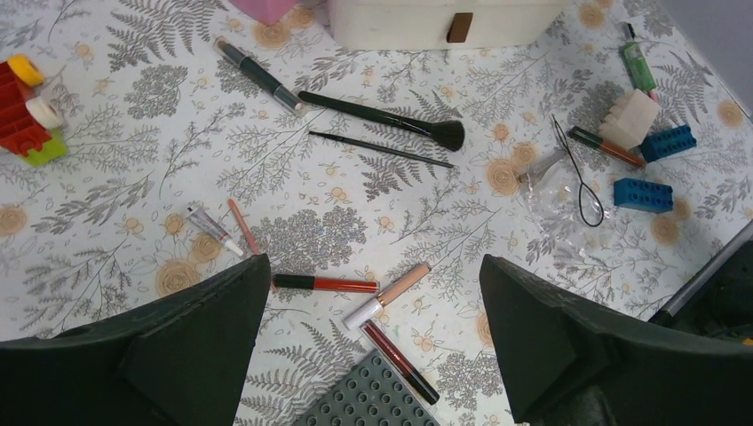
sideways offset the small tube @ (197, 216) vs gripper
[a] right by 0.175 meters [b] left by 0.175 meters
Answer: [b]
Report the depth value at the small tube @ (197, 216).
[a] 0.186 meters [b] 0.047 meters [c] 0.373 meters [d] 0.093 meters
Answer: [c]
